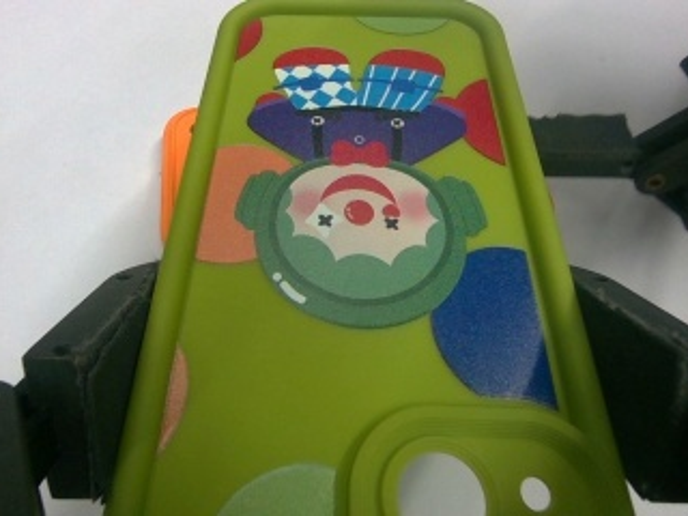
> Please report the distance between the lens and the green phone case seen at <362, 323>.
A) 40 mm
B) 73 mm
B
> What depth would a depth sensor at the camera report for pixel <626, 428>?
A) 69 mm
B) 47 mm
A
> depth from camera for pixel <345, 239>
A) 53 mm
B) 35 mm
C) 123 mm
D) 81 mm
D
> For this image, determine the depth of pixel <54, 252>.
A) 44 mm
B) 86 mm
C) 169 mm
C
